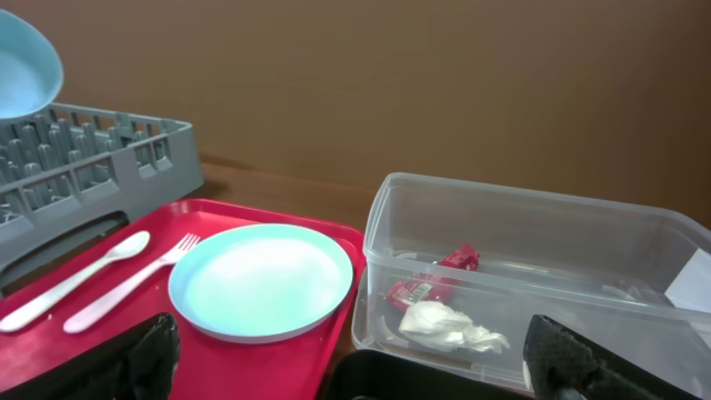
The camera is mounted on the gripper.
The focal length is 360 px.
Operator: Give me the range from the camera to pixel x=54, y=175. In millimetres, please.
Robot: about 380 millimetres
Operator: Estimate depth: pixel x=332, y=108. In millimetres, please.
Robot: about 604 millimetres
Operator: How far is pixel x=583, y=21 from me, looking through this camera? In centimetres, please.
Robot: about 47.0 centimetres
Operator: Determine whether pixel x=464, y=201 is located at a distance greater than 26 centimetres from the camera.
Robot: yes
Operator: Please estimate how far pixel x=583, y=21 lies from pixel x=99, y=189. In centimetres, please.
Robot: about 65.2 centimetres
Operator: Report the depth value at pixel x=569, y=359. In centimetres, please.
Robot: about 7.6 centimetres
